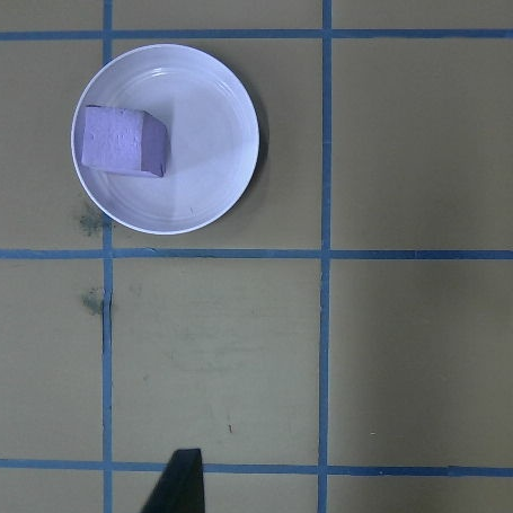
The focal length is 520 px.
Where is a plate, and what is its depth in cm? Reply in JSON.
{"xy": [177, 83], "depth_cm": 56.5}
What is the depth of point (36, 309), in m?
0.578
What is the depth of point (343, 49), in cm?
56.2
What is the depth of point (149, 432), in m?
0.578
